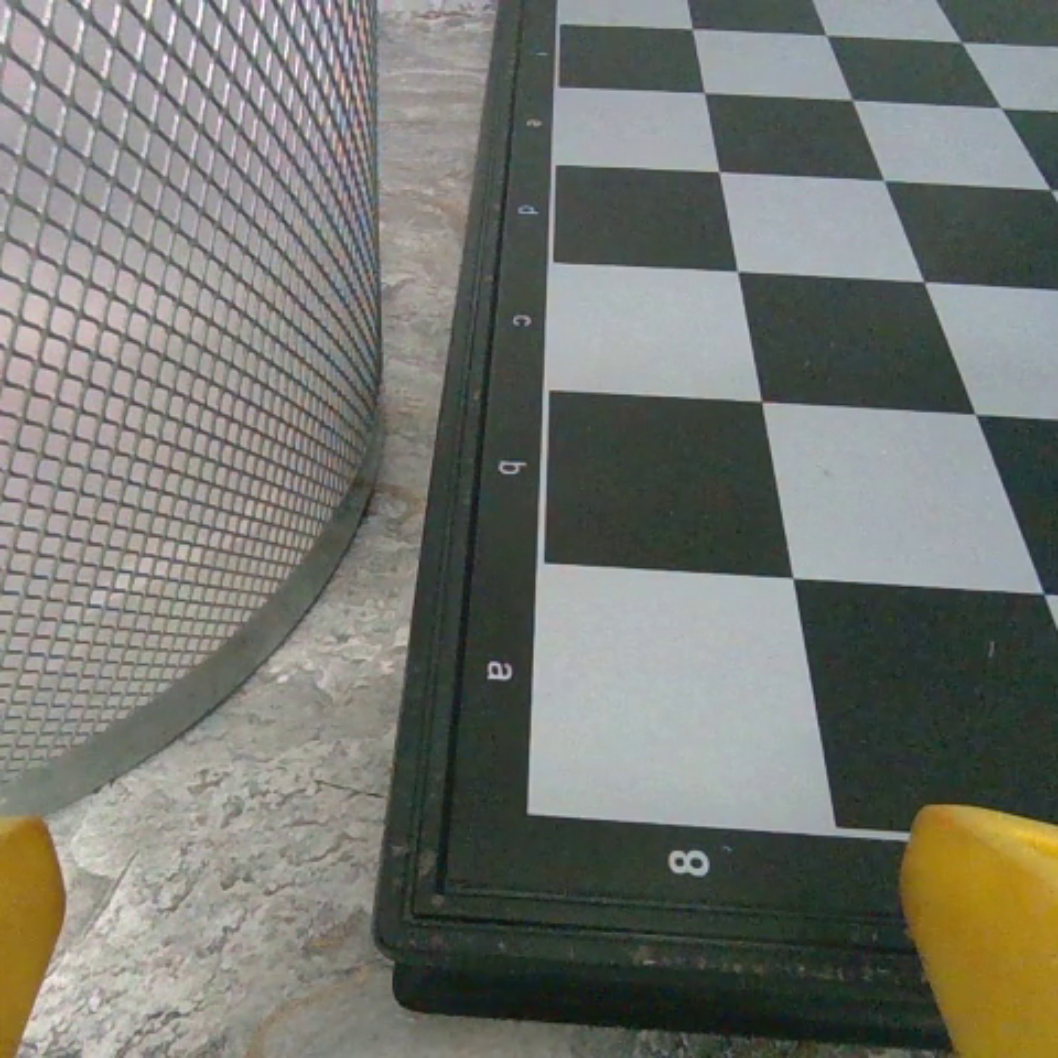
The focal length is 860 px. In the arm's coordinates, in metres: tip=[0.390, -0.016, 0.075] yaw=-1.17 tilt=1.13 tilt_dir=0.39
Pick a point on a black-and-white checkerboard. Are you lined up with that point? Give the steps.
Black-and-white checkerboard: pixel (856, 583)
Where the gripper would land if it went straight down: (482, 908)
Offset right in the image ≈ 0.062 m
Offset up in the image ≈ 0.048 m
Image right, in the arm's axes = (cos(yaw), sin(yaw)) = (cos(-1.17), sin(-1.17)) = (0.390, -0.921)
Image up, in the arm's axes = (-sin(yaw), cos(yaw)) = (0.921, 0.390)
Move = offset right · image right + offset up · image up = 0.062 · (0.390, -0.921) + 0.048 · (0.921, 0.390) = (0.068, -0.038) m
Target = tip + move = (0.390, -0.016) + (0.068, -0.038) = (0.458, -0.054) m
Length of the move = √(0.068² + (-0.038)²) = 0.078 m
Lined up (within 0.02 m)? 0.078 ≥ 0.02, so no
